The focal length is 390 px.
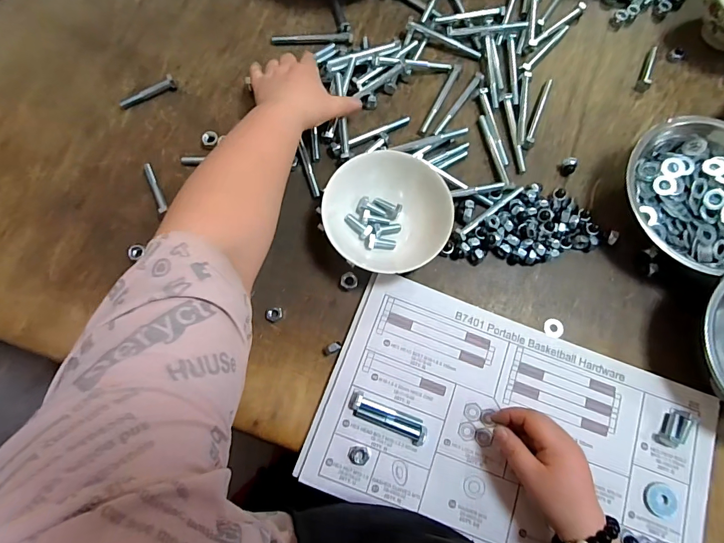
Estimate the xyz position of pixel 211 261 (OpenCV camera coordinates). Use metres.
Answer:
(-0.102, -0.007, 0.271)

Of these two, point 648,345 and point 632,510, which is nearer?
point 632,510

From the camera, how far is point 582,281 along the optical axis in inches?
17.39

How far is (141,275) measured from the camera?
0.828ft

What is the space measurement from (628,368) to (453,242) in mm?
229

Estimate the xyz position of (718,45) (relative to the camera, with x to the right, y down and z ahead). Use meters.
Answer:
(0.481, -0.304, 0.518)

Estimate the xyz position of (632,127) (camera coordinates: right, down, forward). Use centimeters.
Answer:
(35.1, -18.7, 49.9)

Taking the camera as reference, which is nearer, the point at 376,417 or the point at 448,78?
the point at 376,417

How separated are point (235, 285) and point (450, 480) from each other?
279 millimetres

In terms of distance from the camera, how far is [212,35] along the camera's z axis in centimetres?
52.4

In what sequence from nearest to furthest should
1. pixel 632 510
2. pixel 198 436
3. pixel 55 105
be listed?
pixel 198 436 → pixel 632 510 → pixel 55 105

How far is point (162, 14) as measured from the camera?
53.9 cm

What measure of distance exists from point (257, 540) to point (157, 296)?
143 millimetres

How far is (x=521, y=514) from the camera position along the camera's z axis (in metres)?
0.369

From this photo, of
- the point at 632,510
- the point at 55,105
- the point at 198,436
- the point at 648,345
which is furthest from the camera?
the point at 55,105

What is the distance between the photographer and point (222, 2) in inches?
21.58

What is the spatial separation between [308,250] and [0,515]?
33.2 centimetres

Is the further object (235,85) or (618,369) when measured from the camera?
(235,85)

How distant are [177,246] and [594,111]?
0.527 metres

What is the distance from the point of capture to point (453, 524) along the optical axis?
365 mm

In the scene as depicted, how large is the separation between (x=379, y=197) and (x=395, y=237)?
0.049 meters

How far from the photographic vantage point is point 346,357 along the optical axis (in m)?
0.404

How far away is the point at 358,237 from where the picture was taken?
1.433 feet
